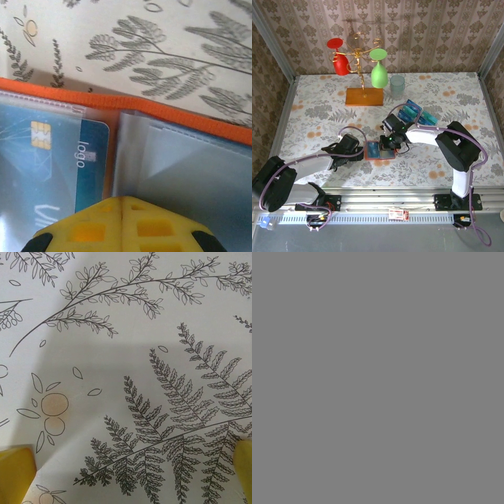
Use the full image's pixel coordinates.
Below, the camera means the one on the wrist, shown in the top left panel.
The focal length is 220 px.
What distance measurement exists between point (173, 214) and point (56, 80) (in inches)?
2.99

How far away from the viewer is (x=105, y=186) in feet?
0.292

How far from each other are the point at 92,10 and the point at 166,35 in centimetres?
3.3

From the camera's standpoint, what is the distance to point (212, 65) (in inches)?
2.73

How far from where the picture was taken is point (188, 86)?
0.244 feet

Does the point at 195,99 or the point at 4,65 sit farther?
the point at 4,65

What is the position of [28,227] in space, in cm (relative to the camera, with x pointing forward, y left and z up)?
(10.4, 4.7, -4.8)

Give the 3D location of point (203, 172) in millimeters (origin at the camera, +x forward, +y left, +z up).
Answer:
(74, -26, -15)

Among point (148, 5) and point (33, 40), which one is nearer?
point (148, 5)

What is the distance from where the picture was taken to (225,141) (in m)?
0.069

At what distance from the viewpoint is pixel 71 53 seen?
0.312 feet

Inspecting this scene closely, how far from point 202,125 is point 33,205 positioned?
0.264 ft

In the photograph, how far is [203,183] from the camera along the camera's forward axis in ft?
0.247

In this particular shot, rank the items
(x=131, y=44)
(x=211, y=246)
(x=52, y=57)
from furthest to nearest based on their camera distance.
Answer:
(x=52, y=57), (x=131, y=44), (x=211, y=246)

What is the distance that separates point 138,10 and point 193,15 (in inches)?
0.77

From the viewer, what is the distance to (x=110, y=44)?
0.085 m

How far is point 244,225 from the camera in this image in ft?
0.242

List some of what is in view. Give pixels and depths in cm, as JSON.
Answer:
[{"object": "holder", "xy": [191, 116], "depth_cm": 7.4}]
